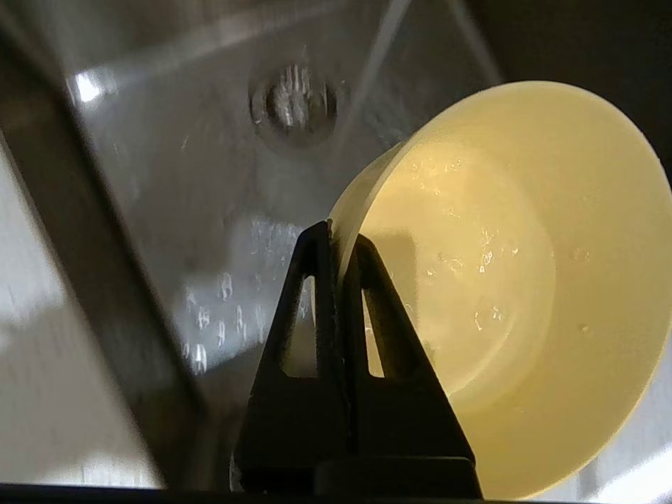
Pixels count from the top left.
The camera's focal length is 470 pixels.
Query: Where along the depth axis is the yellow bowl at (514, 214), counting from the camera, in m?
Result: 0.168
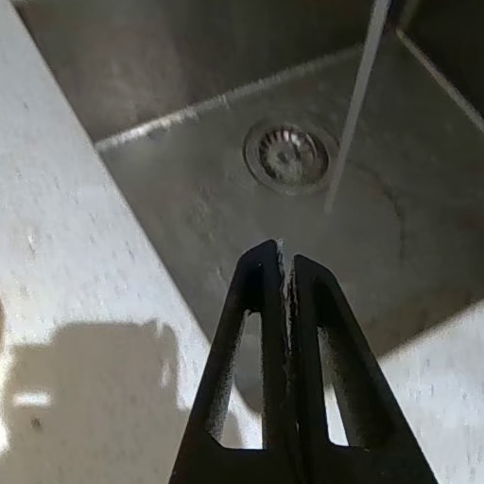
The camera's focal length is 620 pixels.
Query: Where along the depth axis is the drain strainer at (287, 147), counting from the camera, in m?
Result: 0.734
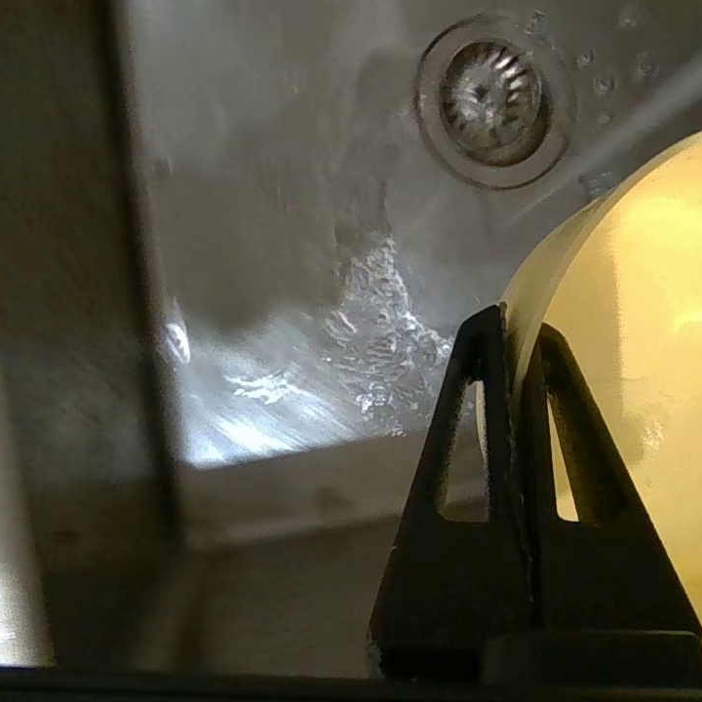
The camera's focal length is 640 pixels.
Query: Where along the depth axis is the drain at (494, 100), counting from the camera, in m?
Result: 0.452
